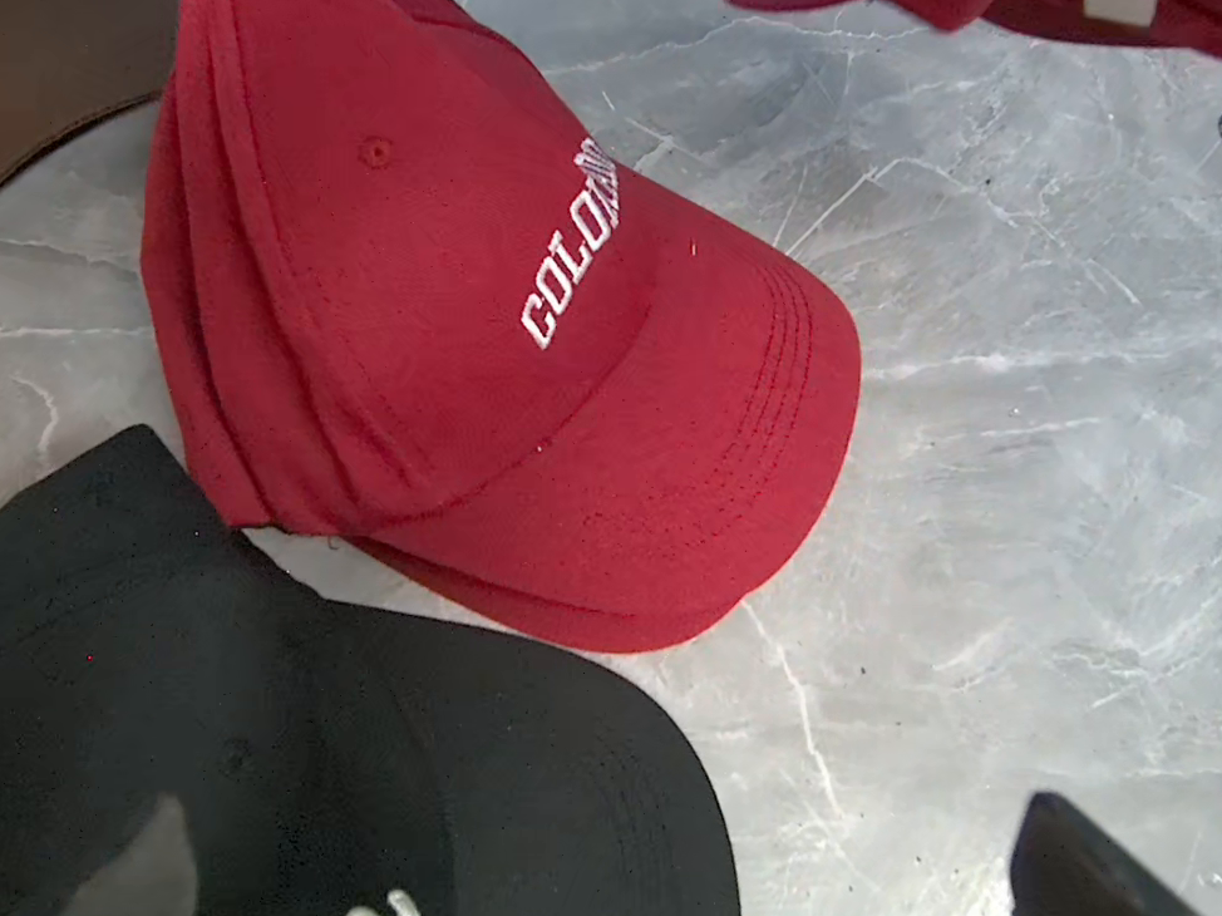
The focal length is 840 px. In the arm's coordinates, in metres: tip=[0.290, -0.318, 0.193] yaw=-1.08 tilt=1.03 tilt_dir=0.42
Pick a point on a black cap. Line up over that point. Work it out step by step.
Black cap: at (466, 876)
Where the gripper would land: (546, 887)
Offset right in the image ≈ -0.021 m
Offset up in the image ≈ 0.002 m
Image right, in the arm's axes = (cos(yaw), sin(yaw)) = (cos(-1.08), sin(-1.08)) = (0.471, -0.882)
Image up, in the arm's axes = (-sin(yaw), cos(yaw)) = (0.882, 0.471)
Move = offset right × image right + offset up × image up = -0.021 × (0.471, -0.882) + 0.002 × (0.882, 0.471) = (-0.008, 0.019) m
New position = tip + move = (0.290, -0.318) + (-0.008, 0.019) = (0.282, -0.299) m
Distance to move = √((-0.008)² + 0.019²) = 0.021 m
Lined up before the move (within 0.02 m)? 0.021 ≥ 0.02, so no
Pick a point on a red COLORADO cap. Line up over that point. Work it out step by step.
Red COLORADO cap: at (499, 369)
Where the gripper would land: (546, 887)
Offset right in the image ≈ -0.020 m
Offset up in the image ≈ 0.117 m
Image right, in the arm's axes = (cos(yaw), sin(yaw)) = (cos(-1.08), sin(-1.08)) = (0.471, -0.882)
Image up, in the arm's axes = (-sin(yaw), cos(yaw)) = (0.882, 0.471)
Move = offset right × image right + offset up × image up = -0.020 × (0.471, -0.882) + 0.117 × (0.882, 0.471) = (0.094, 0.073) m
New position = tip + move = (0.290, -0.318) + (0.094, 0.073) = (0.384, -0.245) m
Distance to move = √(0.094² + 0.073²) = 0.119 m
Lined up before the move (within 0.02 m)? 0.119 ≥ 0.02, so no
